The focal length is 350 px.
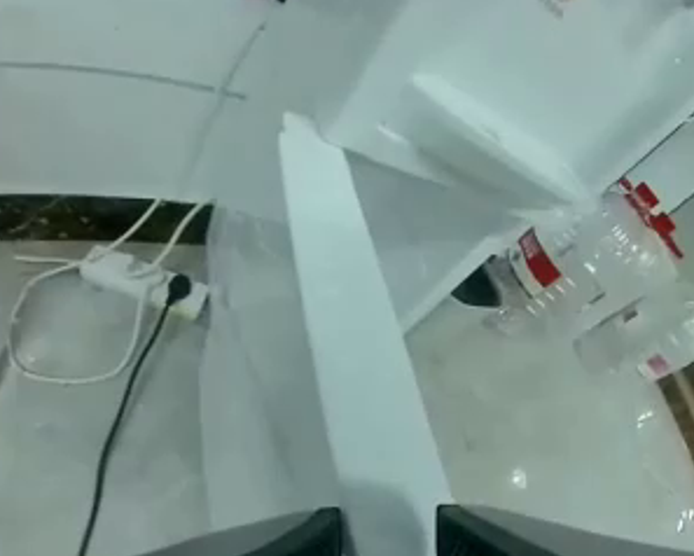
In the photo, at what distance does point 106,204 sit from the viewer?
47.8 centimetres

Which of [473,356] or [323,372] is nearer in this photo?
[323,372]

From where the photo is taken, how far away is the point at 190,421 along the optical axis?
0.43 metres

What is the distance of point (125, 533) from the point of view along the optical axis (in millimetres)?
314

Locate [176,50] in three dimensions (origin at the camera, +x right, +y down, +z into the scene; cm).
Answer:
(-19.9, -27.1, 37.4)

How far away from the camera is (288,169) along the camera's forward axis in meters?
0.17

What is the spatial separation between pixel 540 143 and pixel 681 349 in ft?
3.56

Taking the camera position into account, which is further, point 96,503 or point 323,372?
point 96,503

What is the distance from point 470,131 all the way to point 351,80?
3.23 inches

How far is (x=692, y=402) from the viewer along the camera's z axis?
50.96 inches

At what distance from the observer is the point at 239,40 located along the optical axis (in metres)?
0.39

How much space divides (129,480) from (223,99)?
485mm

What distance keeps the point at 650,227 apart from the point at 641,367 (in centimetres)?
60.2

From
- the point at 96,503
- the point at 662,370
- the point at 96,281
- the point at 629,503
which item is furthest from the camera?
the point at 662,370

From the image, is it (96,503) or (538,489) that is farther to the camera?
(538,489)

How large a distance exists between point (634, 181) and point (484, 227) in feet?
4.13

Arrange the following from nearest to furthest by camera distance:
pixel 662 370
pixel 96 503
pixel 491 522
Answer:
pixel 491 522 → pixel 96 503 → pixel 662 370

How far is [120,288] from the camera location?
0.48 metres

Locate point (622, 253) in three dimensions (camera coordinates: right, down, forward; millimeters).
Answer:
(639, -81, 696)

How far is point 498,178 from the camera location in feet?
0.85

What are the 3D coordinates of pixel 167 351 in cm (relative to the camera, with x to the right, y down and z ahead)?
(-26.2, 9.9, 47.9)

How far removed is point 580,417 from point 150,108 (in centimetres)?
122.0

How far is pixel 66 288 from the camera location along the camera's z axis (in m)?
0.46
